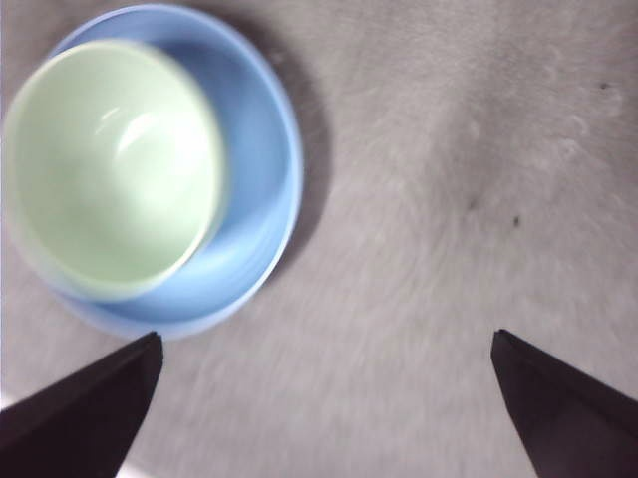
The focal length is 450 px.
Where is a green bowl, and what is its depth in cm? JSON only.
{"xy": [116, 169], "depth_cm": 29.3}
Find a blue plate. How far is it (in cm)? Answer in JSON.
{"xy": [220, 279], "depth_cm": 28.4}
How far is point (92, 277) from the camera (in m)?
0.258
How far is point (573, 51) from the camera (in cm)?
23.2
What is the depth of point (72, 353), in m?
0.327
